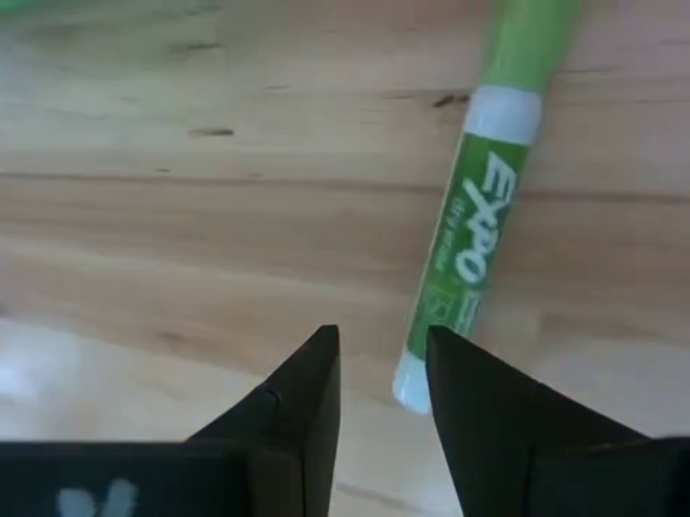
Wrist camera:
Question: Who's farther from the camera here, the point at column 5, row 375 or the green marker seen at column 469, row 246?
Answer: The point at column 5, row 375.

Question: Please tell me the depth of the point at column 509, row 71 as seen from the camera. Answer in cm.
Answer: 10.6 cm.

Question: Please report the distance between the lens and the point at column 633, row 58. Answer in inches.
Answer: 4.0 in.

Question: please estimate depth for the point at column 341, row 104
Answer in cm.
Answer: 12.9 cm.

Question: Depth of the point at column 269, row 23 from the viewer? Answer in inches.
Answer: 5.1 in.

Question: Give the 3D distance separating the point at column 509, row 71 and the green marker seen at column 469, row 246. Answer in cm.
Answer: 4.1 cm.

